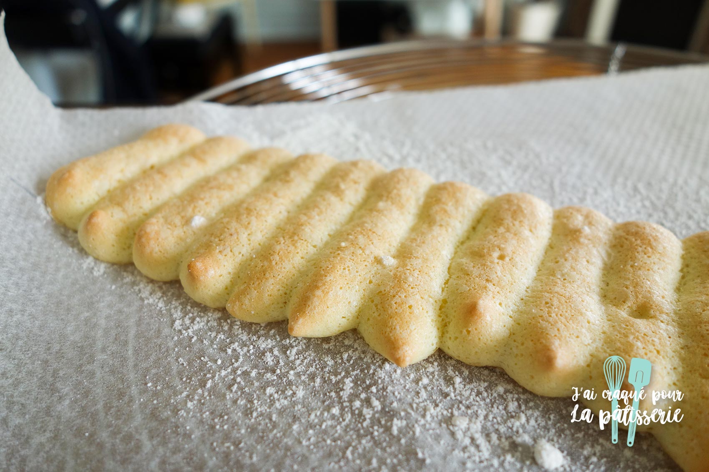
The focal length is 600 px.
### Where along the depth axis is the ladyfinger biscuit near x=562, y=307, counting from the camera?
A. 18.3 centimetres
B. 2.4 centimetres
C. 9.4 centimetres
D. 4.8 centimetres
A.

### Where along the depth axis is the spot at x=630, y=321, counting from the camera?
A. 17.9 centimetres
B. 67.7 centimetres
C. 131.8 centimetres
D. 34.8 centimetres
A.

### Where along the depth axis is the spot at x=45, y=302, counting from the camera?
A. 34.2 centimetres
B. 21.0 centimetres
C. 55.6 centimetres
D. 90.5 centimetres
B.

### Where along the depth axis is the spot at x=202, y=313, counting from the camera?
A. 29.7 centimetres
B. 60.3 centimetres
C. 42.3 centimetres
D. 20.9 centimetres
D.

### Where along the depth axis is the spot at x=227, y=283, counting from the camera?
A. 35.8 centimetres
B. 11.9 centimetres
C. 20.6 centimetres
C.

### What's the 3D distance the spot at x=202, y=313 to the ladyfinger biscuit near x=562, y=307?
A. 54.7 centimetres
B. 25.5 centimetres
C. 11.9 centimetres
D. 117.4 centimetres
C.

